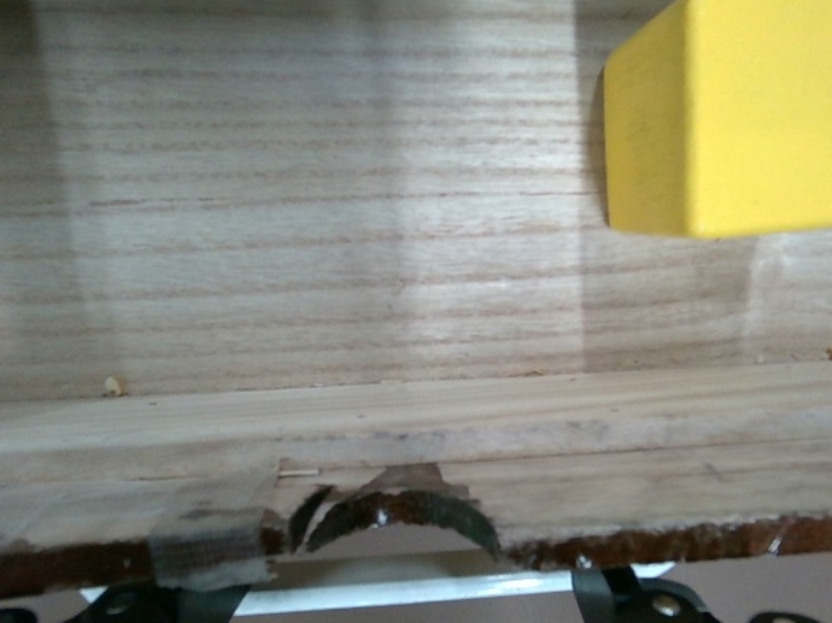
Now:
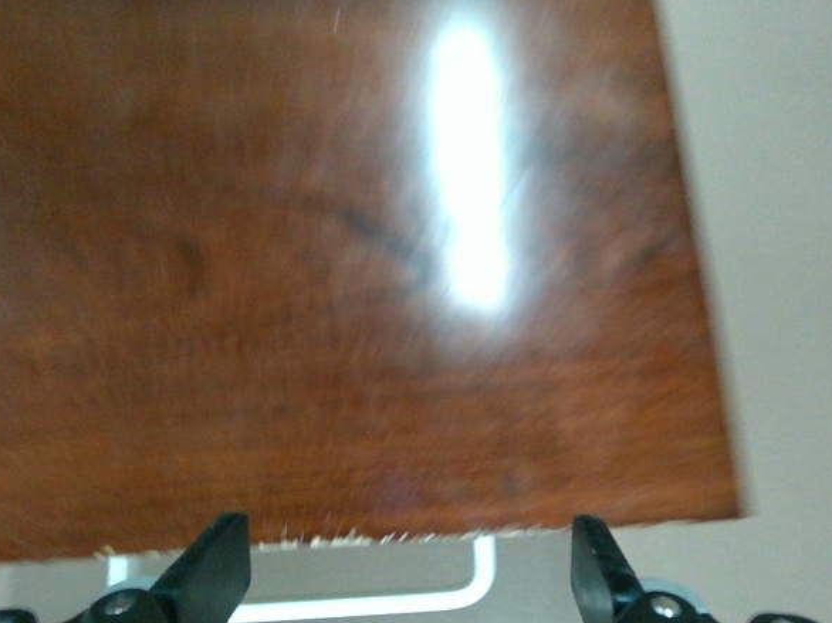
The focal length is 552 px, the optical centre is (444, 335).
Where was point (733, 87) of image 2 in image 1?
out of view
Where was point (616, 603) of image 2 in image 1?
on the gripper
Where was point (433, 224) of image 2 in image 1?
out of view
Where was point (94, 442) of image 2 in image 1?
out of view
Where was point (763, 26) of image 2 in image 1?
out of view
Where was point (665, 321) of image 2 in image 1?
out of view
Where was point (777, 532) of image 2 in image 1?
out of view
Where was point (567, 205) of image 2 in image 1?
out of view
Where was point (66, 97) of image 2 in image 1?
out of view
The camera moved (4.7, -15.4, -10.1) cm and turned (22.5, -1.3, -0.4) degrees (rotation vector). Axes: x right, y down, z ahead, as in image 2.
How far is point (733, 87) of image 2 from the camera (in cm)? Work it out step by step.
In image 1: out of view, so can't triangulate
Depth ≈ 49.7 cm
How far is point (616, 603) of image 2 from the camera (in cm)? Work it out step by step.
In image 1: it moves with the camera, so can't triangulate
Depth ≈ 11.4 cm
